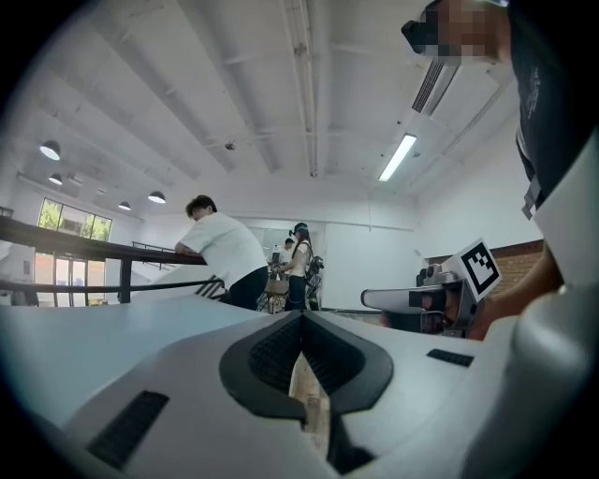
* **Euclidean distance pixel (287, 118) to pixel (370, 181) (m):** 2.54
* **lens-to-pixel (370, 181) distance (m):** 3.38
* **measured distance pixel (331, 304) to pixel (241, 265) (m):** 2.88
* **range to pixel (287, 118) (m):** 2.19
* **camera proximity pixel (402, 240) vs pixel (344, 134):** pixel (344, 134)
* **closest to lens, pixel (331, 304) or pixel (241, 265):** pixel (241, 265)
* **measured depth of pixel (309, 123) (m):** 2.07
